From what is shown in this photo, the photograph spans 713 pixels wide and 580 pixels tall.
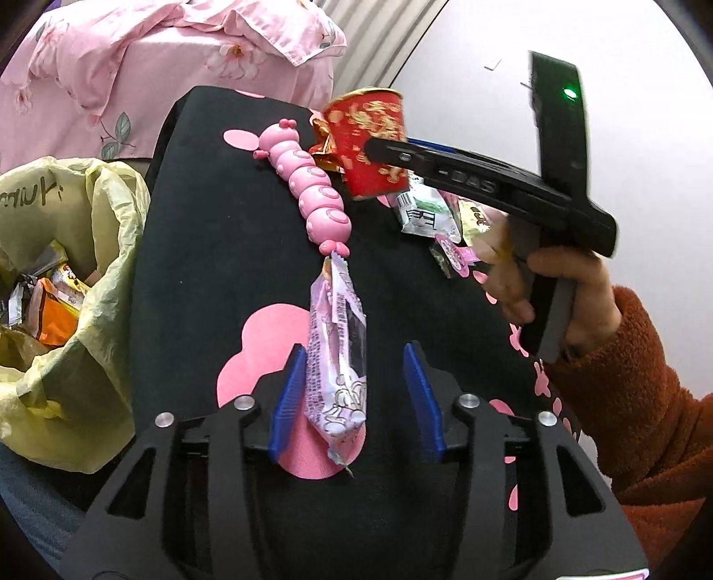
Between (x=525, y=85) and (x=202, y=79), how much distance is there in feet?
3.62

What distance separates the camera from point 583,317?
0.14 meters

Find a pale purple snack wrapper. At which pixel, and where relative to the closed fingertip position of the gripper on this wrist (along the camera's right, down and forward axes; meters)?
(339, 357), offset (-0.005, -0.006, -0.025)

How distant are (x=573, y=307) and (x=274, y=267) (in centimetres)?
20.7

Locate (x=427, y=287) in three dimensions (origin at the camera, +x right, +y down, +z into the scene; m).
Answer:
(0.063, 0.002, 0.227)

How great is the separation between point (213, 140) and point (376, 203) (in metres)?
0.17

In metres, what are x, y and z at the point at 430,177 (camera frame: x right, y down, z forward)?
(0.042, -0.058, 0.136)

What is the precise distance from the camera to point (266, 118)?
274 millimetres

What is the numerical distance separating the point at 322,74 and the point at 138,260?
1.667 feet

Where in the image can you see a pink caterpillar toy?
[308,188]

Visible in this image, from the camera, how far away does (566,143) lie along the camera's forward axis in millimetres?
103

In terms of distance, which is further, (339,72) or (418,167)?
(339,72)

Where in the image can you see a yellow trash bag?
[67,286]

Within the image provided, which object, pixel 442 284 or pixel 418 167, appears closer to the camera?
pixel 418 167

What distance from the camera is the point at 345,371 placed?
10.2 cm

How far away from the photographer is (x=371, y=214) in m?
0.25

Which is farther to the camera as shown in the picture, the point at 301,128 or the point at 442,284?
the point at 301,128

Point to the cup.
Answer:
[358, 160]

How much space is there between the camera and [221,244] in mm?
145

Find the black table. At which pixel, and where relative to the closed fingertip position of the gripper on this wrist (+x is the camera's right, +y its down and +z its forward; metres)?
[214,214], offset (-0.088, -0.080, 0.024)

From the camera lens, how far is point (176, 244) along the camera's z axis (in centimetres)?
12.9

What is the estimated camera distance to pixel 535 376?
0.25 meters
